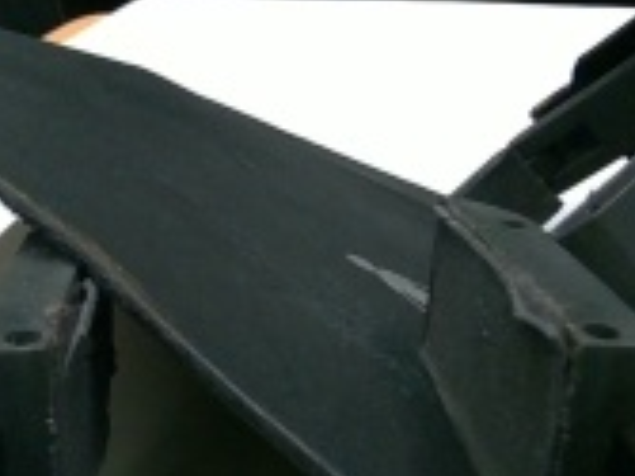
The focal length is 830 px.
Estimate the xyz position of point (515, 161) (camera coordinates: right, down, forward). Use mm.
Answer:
(58, -23, 258)

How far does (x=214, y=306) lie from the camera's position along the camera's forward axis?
0.329 feet

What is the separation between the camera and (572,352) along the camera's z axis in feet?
0.252

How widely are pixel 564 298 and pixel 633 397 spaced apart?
0.011 metres

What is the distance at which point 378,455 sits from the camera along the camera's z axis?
0.089 meters

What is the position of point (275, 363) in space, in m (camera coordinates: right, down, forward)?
(-0.005, 0.014, 0.096)

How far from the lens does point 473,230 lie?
101 millimetres

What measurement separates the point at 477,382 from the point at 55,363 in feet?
0.152

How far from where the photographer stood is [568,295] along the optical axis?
0.277ft

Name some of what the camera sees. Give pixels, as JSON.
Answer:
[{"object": "raised cover", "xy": [146, 192]}]

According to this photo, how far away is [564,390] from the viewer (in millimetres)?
78

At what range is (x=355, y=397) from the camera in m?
0.098

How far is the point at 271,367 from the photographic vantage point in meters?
0.094
